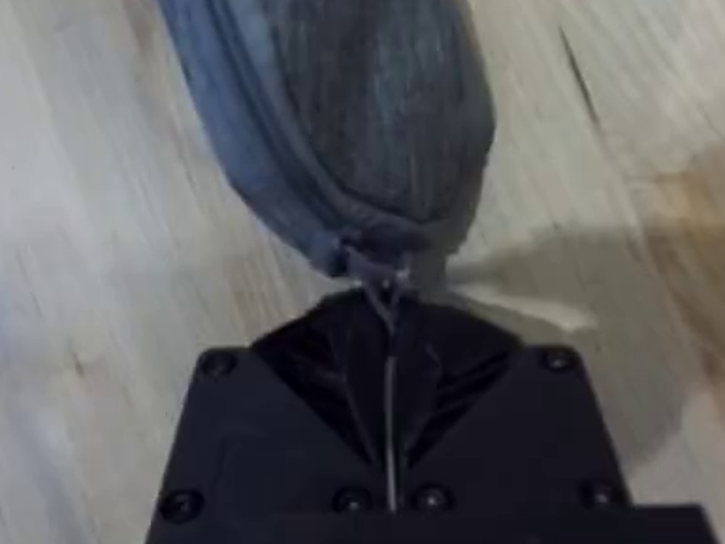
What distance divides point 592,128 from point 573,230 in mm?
31

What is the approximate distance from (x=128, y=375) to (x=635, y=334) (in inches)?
7.14

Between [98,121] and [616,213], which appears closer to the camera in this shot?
[616,213]

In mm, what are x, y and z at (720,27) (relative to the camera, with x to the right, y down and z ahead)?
(101, -69, 190)

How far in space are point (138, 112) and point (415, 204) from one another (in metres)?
0.118

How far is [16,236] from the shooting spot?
276 millimetres

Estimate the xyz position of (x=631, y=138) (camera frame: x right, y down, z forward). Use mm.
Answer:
(79, -39, 200)

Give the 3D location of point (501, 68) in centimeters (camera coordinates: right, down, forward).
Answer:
(4.3, -6.3, 21.0)

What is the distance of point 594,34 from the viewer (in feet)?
0.659

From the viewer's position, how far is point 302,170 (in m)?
0.182

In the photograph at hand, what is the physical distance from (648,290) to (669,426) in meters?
0.041

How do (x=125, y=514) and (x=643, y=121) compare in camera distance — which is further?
(x=125, y=514)

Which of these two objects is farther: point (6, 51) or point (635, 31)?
point (6, 51)

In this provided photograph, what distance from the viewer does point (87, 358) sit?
0.270 meters

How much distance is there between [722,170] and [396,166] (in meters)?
0.093

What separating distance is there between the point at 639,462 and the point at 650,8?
0.135 m

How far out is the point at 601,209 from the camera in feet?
0.671

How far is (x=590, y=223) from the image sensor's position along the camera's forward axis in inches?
8.10

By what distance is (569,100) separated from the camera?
8.06 inches

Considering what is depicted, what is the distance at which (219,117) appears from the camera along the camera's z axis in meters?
0.179

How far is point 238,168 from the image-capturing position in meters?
0.185
